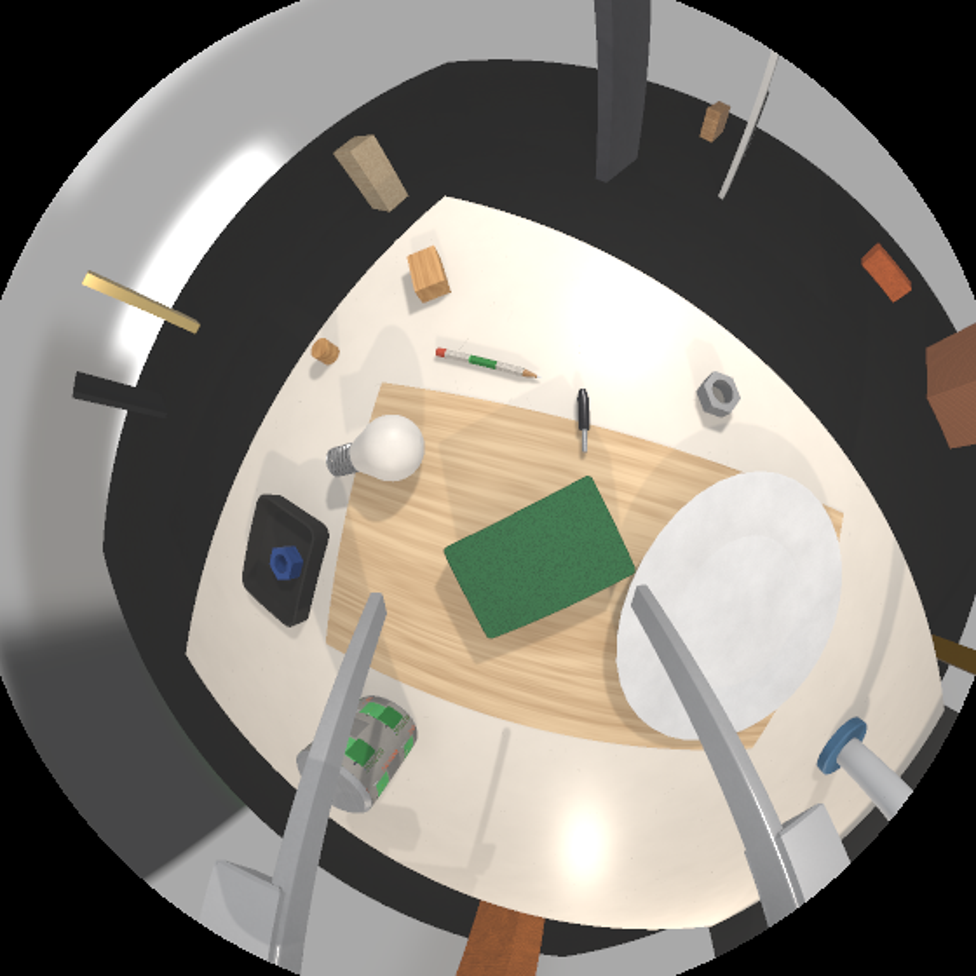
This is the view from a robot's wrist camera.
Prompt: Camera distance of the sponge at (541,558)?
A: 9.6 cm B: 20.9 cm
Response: B

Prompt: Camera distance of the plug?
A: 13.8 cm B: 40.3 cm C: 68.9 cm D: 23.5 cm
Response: D

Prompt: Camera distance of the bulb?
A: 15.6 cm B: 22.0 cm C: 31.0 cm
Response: B

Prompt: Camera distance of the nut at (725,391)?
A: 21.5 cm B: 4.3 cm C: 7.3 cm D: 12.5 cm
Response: A

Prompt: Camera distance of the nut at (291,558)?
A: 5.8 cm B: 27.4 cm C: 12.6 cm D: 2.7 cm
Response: B

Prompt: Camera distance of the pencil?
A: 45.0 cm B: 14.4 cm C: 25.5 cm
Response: C

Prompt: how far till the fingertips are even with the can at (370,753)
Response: 2.0 cm.

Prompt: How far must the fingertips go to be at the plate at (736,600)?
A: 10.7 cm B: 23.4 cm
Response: B

